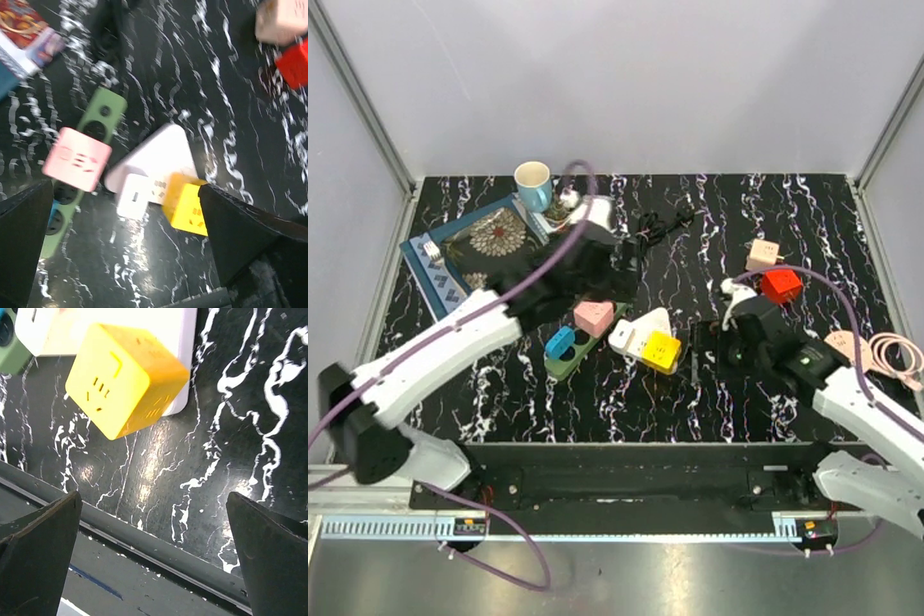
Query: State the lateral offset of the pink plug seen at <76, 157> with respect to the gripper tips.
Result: left: 6.1 cm
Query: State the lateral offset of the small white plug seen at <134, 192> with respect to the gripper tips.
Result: right: 0.4 cm
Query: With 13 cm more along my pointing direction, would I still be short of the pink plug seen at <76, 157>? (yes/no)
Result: no
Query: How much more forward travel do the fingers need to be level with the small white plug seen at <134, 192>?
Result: 7.9 cm
